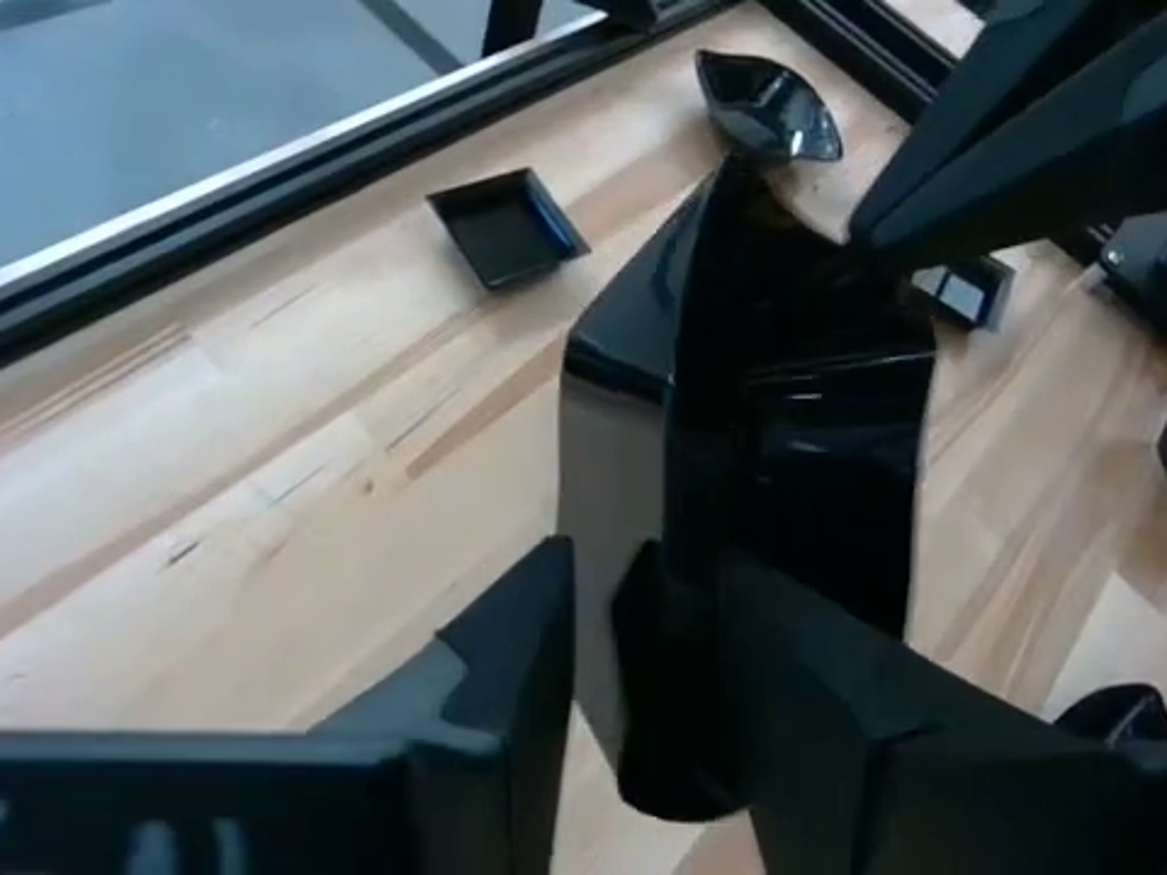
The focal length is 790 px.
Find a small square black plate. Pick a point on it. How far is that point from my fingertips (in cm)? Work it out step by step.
Where the fingertips would meet: pixel (657, 582), depth ~ 11.0 cm
Small square black plate: pixel (499, 215), depth ~ 40.8 cm
Ahead = object depth - fingertip depth = 40.8 - 11.0 = 29.8 cm
Right of the fingertips ~ -5.4 cm
Down from the fingertips ~ -13.8 cm
Straight-line distance = sqrt(ahead**2 + right**2 + down**2) = sqrt(29.8**2 + (-5.4)**2 + (-13.8)**2) = 33.3 cm
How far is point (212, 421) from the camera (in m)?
0.324
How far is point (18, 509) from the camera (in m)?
0.289
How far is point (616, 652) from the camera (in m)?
0.103
